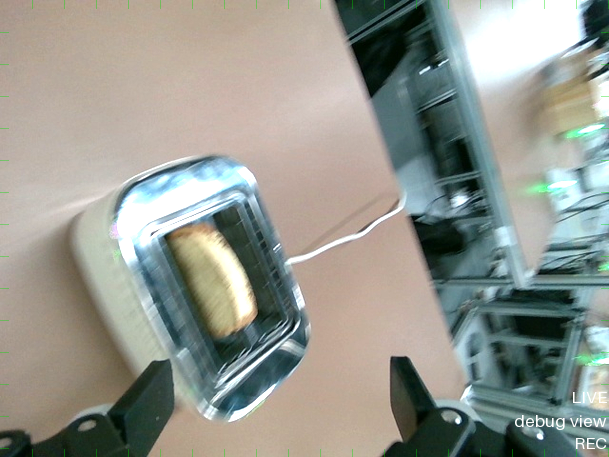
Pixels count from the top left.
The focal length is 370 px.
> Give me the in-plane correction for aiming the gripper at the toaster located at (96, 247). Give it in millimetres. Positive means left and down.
(+187, -21)
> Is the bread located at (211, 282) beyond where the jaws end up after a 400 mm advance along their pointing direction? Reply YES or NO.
NO
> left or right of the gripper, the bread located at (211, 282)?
left
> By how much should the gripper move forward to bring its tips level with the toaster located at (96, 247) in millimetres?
189
